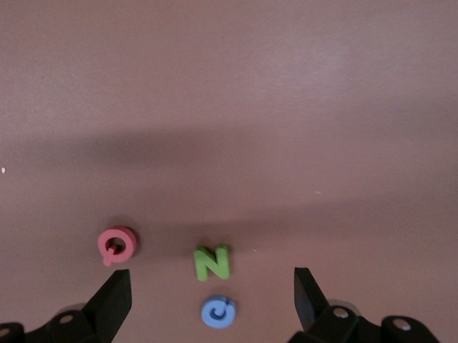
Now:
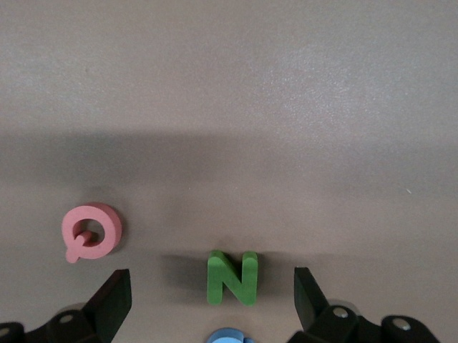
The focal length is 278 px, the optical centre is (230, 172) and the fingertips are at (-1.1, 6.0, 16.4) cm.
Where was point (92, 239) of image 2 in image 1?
[118, 249]
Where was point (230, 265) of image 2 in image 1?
[209, 254]
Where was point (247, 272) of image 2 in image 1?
[220, 258]
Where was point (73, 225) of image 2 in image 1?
[105, 242]
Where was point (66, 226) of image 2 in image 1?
[100, 243]
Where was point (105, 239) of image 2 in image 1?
[126, 249]
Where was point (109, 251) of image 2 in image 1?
[129, 256]
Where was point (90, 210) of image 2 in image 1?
[115, 232]
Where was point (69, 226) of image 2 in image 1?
[103, 243]
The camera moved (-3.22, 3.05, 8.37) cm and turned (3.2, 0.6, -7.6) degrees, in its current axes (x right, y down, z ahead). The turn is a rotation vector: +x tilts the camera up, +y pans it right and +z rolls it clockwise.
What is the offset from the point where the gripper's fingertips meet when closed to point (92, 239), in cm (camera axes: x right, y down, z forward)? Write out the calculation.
Same point in image 1: (118, 249)
Lens distortion: small
With the camera's turn undone = (118, 249) rotated by (-3.2, -0.6, 7.6) degrees = (102, 250)
Disparity in y = 250 - 239 = 11 px
Pixels from centre = 250 - 172 = 78 px
Depth = (focal length * move down - pixels from centre * move ahead) / disparity = (278 * 3.05 - 78 * 8.37) / 11 = (847.9 - 652.86) / 11 = 195.04 / 11 = 17.7 cm
Right of the camera = (x - centre x) * depth / focal length = (92 - 230) * 17.7 / 278 = -8.8 cm
Down from the camera = (y - centre y) * depth / focal length = (239 - 172) * 17.7 / 278 = 4.3 cm
From the fingertips = (right, down, depth) - fingertips = (-8.8, 4.3, 17.7) - (-1.1, 6.0, 16.4) = (-7.7, -1.7, 1.3) cm
Would the fingertips close on that exact spot? no
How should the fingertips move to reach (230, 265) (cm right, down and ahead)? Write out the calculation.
Same point in image 1: (209, 254)
Lens distortion: small
With the camera's turn undone = (209, 254) rotated by (-3.2, -0.6, 7.6) degrees = (194, 267)
Disparity in x = 194 - 230 = -36 px
Pixels from centre = 194 - 230 = -36 px
Depth = (focal length * move right - pixels from centre * move ahead) / disparity = (278 * (-3.22) - (-36) * 8.37) / (-36) = (-895.16 - (-301.32)) / (-36) = -593.84 / (-36) = 16.5 cm
Right of the camera = (x - centre x) * depth / focal length = (230 - 230) * 16.5 / 278 = 0.0 cm
Down from the camera = (y - centre y) * depth / focal length = (265 - 172) * 16.5 / 278 = 5.5 cm
From the fingertips = (right, down, depth) - fingertips = (0.0, 5.5, 16.5) - (-1.1, 6.0, 16.4) = (1.1, -0.5, 0.1) cm
Would the fingertips close on that exact spot? yes
